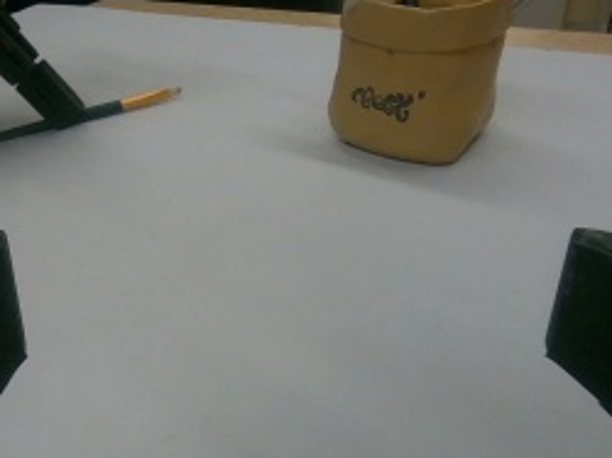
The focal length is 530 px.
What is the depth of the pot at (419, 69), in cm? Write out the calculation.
Actual size ~ 7.4 cm
Edge pixels: (341, 48), (496, 74)
Size in the image = sqrt((496 - 341)**2 + (74 - 48)**2) = 157 px
Distance from the camera = focal length * actual size / size in the image = 530 * 7.4 / 157 = 25.0 cm
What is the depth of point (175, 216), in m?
0.267
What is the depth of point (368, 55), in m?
0.255
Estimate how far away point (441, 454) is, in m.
0.151
